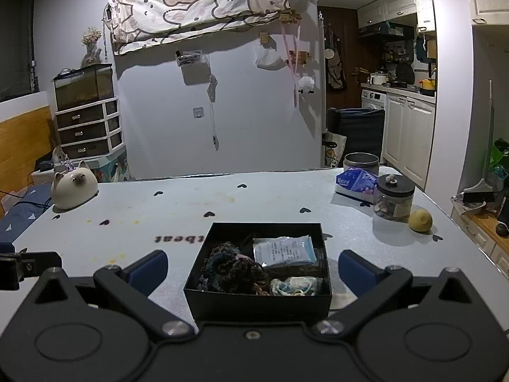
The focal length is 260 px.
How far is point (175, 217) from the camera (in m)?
0.634
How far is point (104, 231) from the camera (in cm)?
58.1
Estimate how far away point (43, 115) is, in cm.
122.2
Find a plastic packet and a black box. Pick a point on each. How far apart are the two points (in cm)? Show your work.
Plastic packet: pixel (284, 250), depth ≈ 41.4 cm
Black box: pixel (214, 306), depth ≈ 32.7 cm
Difference in the image plane ≈ 11.7 cm
Depth difference = 41.4 − 32.7 = 8.7 cm
Total distance = √(difference in the image plane² + depth difference²) = √(11.7² + 8.7²) = 14.6 cm
